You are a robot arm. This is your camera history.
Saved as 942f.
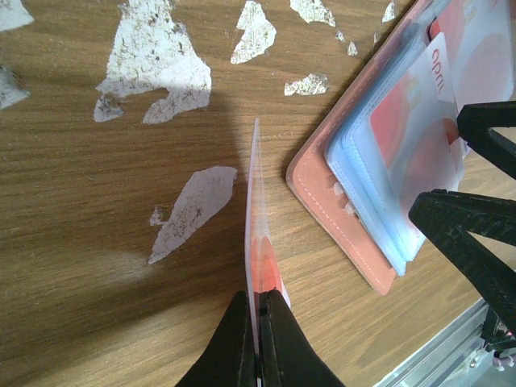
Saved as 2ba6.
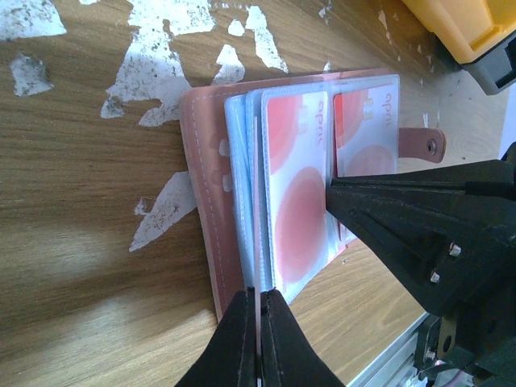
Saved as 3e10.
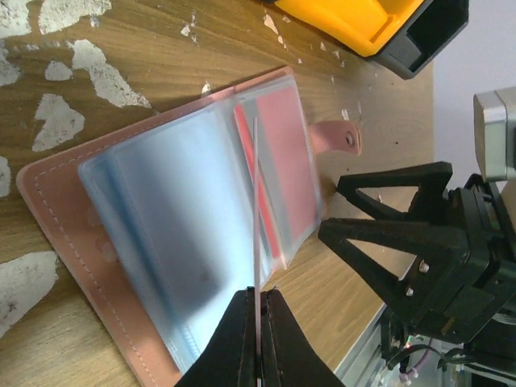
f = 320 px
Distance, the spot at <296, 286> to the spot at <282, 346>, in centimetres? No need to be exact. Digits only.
16
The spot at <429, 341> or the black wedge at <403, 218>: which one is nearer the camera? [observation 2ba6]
black wedge at <403, 218>
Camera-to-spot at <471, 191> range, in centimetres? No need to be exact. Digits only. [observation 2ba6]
14
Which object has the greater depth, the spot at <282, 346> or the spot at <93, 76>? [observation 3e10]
spot at <93, 76>
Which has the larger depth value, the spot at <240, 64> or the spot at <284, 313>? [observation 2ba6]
spot at <240, 64>
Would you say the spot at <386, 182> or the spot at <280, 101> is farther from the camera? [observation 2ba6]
spot at <386, 182>
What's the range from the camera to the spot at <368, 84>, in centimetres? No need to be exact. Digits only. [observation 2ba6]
18
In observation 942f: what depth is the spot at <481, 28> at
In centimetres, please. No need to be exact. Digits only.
15
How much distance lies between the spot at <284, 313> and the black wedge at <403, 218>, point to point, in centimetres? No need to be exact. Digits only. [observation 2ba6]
8
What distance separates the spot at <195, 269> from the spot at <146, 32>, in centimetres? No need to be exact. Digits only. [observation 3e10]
10
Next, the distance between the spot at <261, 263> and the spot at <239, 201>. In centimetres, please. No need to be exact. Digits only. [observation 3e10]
4
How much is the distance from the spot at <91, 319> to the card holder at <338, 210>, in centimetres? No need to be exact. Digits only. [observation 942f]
9
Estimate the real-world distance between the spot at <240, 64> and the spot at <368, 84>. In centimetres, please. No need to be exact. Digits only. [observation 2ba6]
9
